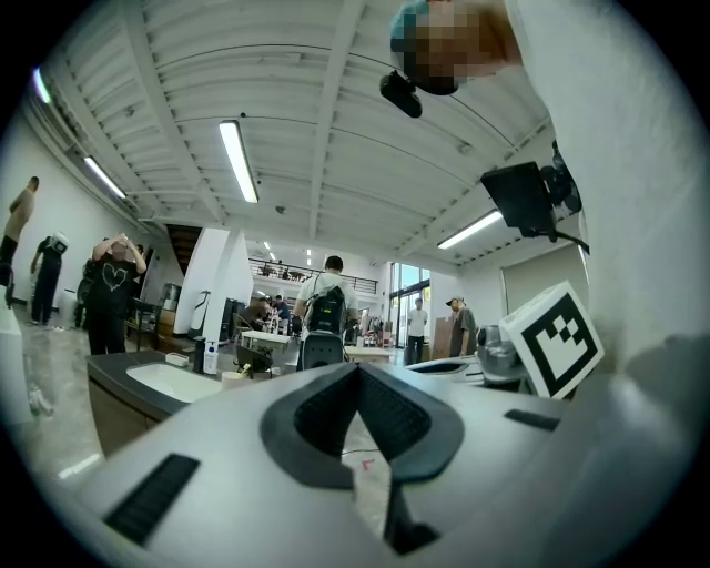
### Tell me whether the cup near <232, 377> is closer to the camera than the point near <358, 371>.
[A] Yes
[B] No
[B]

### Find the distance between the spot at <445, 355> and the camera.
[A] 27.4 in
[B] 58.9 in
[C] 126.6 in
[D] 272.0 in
[C]

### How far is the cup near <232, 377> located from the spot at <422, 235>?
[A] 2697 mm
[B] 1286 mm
[A]

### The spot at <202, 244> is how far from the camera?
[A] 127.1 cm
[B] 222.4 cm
[B]

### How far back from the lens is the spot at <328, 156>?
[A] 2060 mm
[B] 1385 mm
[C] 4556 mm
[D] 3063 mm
[B]

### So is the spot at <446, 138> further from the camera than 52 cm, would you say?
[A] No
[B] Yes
[B]

